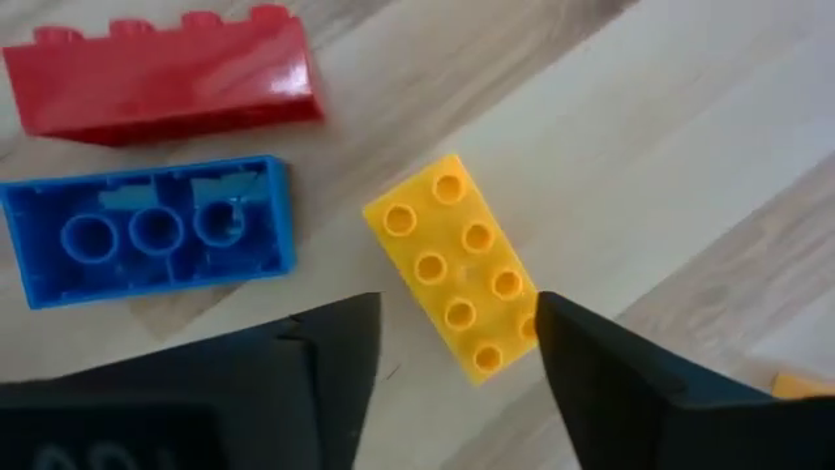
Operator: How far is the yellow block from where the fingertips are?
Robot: Close to 2.3cm.
